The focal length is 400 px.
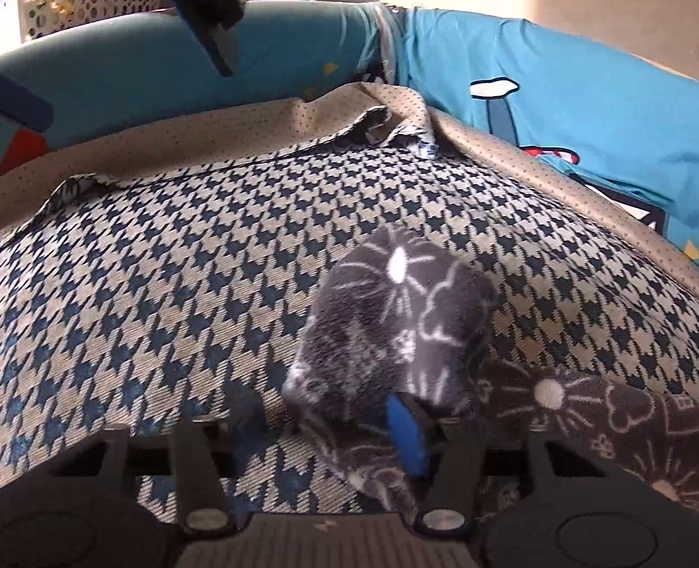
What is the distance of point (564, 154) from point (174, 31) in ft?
1.270

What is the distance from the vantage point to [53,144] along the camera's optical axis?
0.262 metres

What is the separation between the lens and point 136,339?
0.183 metres

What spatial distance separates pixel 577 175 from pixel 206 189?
1.088ft

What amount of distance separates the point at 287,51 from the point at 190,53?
0.359 ft

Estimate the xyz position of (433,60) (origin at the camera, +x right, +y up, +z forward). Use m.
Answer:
(0.105, 0.272, 0.428)

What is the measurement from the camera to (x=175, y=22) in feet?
0.952

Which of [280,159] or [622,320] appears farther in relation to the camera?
[280,159]

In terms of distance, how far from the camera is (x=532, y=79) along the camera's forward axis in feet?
1.159

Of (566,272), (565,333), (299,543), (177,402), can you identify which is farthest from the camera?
(566,272)

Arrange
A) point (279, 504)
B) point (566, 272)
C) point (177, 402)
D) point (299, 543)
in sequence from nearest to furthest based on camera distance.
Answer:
point (299, 543)
point (279, 504)
point (177, 402)
point (566, 272)

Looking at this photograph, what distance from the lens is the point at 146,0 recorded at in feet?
1.487

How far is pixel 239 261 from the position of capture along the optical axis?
0.778ft

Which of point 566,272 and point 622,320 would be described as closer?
point 622,320

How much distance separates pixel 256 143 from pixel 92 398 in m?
0.286

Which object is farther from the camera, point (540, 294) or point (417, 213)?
point (417, 213)

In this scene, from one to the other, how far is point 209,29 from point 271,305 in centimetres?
14.7

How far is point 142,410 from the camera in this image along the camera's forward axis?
153 millimetres

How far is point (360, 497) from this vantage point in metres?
0.137

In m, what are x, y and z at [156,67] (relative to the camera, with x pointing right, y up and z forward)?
(-0.170, 0.200, 0.296)

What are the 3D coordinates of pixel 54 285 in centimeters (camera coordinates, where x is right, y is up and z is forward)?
(-18.6, 0.1, 20.5)

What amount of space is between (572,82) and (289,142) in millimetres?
296

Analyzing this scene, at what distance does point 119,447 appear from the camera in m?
0.070
